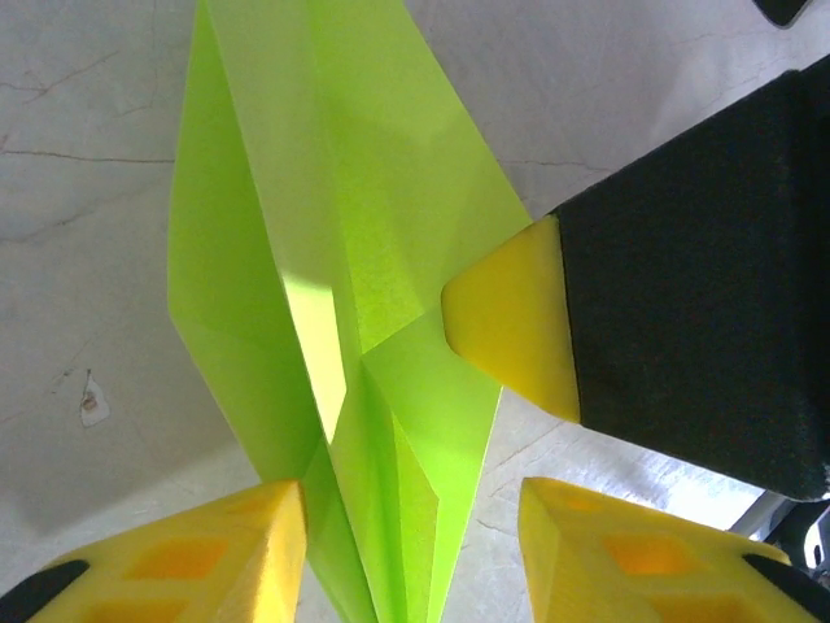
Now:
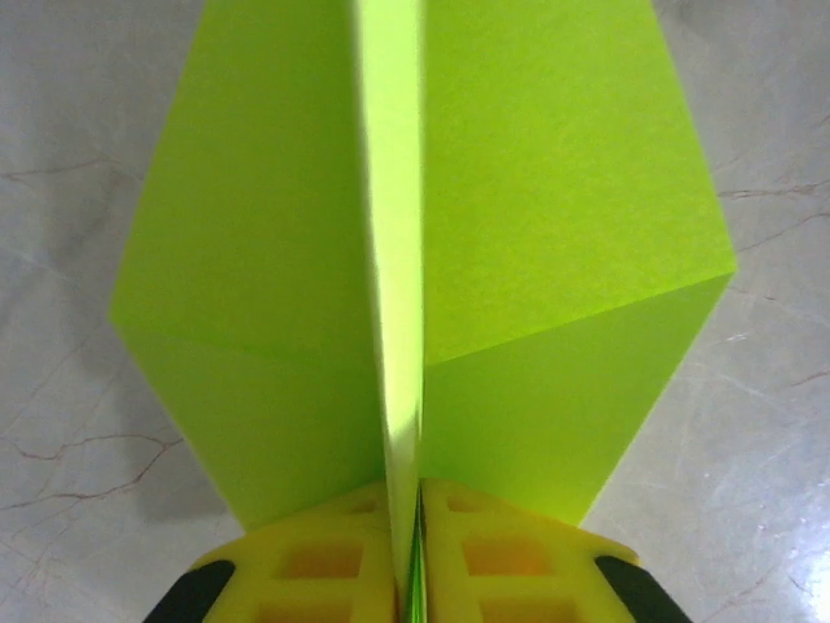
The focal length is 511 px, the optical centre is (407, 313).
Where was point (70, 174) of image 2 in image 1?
out of view
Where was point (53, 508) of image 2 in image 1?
out of view
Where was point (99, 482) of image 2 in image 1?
out of view
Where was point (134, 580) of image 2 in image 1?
out of view
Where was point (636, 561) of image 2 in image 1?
on the gripper
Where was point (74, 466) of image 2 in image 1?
out of view
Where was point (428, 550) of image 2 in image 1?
on the gripper
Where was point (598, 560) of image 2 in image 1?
on the gripper
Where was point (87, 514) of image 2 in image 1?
out of view
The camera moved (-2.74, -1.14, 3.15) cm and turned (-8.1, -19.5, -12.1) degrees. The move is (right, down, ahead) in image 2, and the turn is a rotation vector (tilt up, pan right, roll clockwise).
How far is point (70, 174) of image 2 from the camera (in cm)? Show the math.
Match in image 1: out of view, so can't triangulate
Depth by eye: about 8.0 cm
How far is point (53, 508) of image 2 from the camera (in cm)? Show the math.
Match in image 1: out of view, so can't triangulate
Depth by eye: about 9.3 cm
